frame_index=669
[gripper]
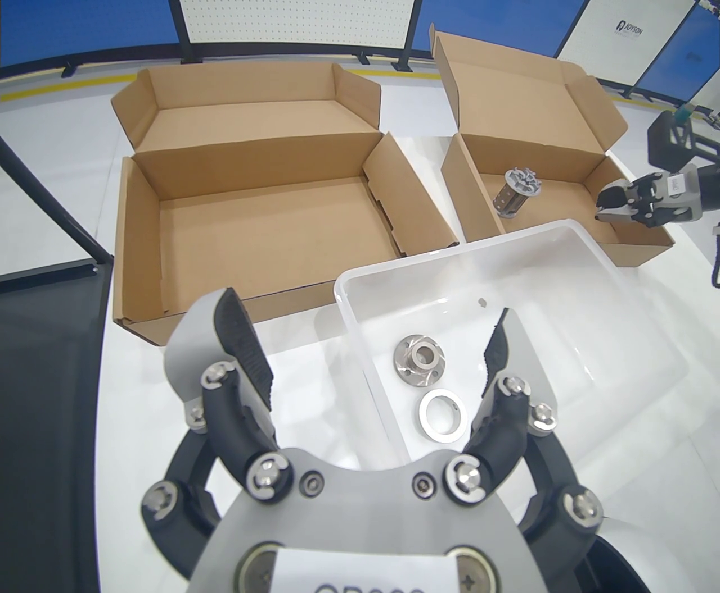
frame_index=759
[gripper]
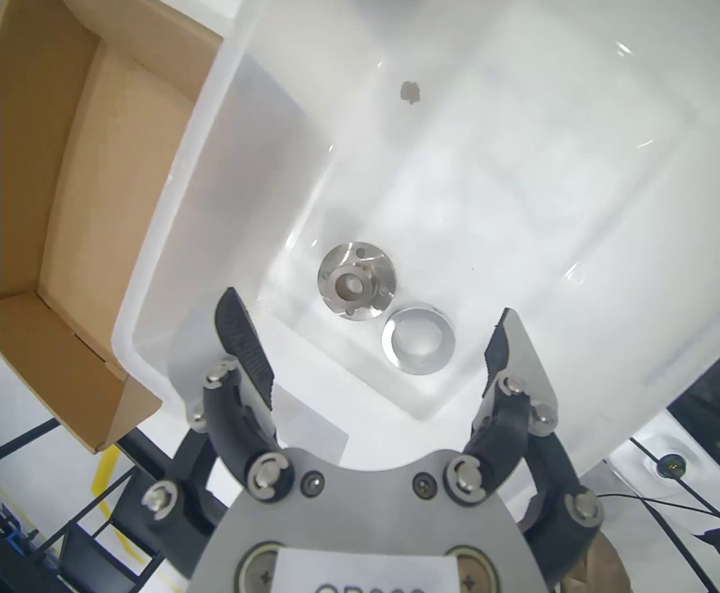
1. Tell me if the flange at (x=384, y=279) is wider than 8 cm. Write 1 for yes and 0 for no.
0
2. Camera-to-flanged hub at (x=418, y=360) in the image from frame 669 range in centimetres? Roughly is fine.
around 28 cm
